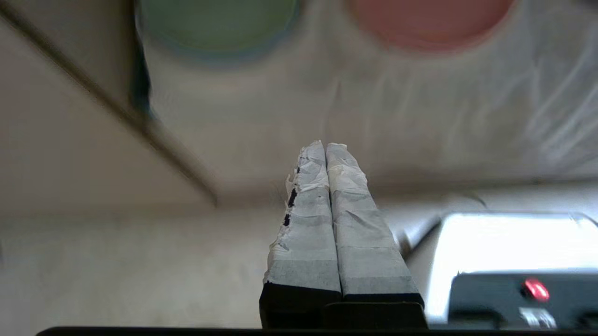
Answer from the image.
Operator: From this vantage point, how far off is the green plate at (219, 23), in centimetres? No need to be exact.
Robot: 39 centimetres
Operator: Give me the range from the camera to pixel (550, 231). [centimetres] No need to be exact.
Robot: 51 centimetres
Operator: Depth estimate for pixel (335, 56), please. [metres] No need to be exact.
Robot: 0.38 metres
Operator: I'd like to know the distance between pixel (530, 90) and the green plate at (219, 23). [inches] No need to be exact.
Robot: 16 inches
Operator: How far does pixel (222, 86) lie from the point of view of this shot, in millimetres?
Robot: 367 millimetres
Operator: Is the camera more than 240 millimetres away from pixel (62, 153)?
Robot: yes
